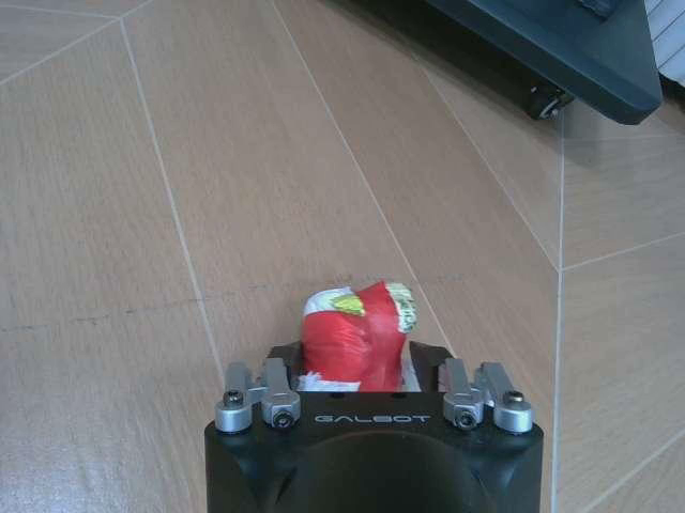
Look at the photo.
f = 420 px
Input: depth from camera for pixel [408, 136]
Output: Around 37.2 cm.
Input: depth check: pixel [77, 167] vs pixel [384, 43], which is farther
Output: Pixel [384, 43].
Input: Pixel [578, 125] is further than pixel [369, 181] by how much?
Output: Around 17.6 cm.
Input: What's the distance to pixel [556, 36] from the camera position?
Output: Around 37.4 cm.
